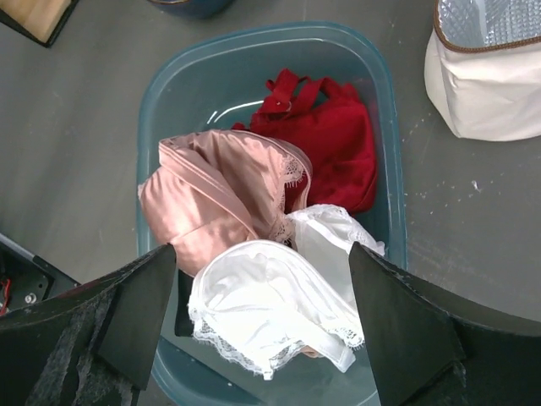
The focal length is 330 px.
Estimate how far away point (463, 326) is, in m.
0.064
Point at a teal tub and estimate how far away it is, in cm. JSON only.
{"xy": [393, 169], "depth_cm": 27.6}
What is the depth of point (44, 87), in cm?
48.1
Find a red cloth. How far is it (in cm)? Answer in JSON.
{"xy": [335, 149], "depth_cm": 33.0}
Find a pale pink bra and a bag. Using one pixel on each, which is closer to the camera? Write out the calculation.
Pale pink bra: at (212, 203), depth ≈ 28.3 cm
Bag: at (486, 85), depth ≈ 23.4 cm
Compare the depths: 23.4 < 28.3
Closer: bag
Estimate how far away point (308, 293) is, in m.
0.243
